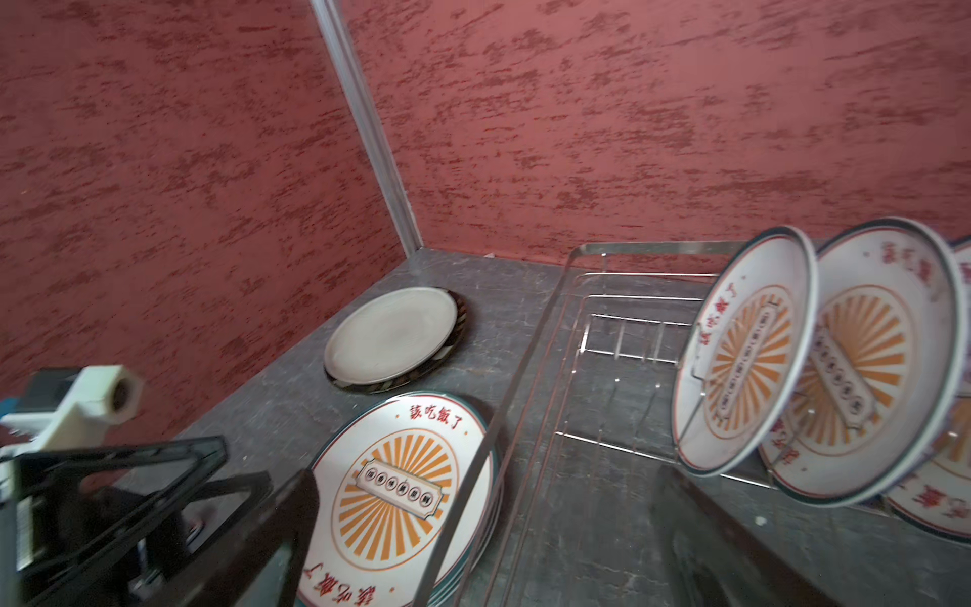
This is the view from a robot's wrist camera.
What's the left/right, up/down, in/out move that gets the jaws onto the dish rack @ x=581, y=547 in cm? right: 8.3 centimetres, down: 20.0 centimetres and forward: 9.4 centimetres
